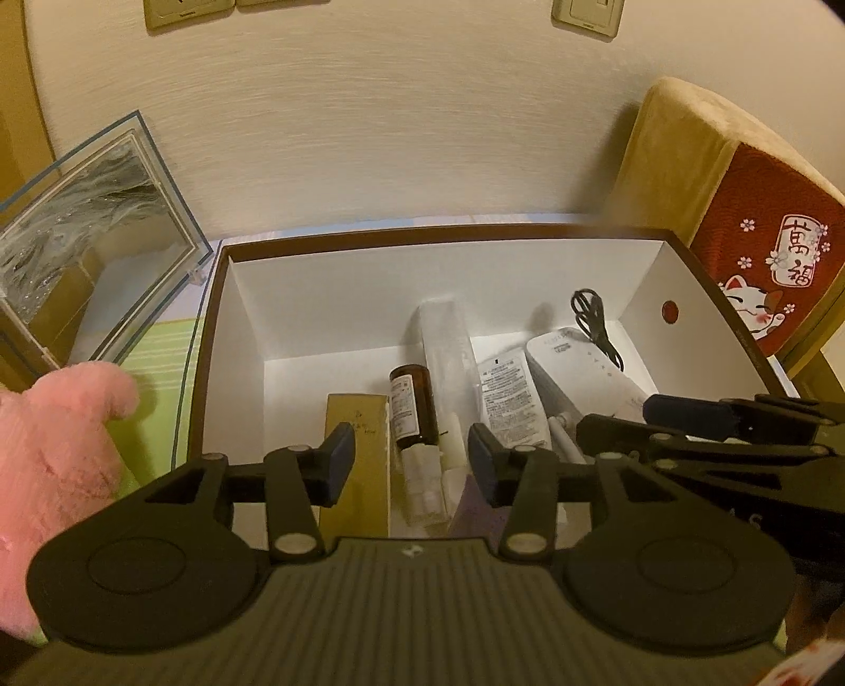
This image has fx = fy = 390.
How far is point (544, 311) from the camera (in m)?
0.318
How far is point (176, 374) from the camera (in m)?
0.286
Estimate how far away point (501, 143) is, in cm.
38.9
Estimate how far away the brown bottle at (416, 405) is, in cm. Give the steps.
Real size ~ 2.4 cm
Edges: (391, 409), (434, 403)
Size in pixels = sqrt((434 - 391)**2 + (409 - 403)**2) = 43 px
Depth = focal length * real size / size in pixels = 390 * 2.4 / 43 = 21.8 cm
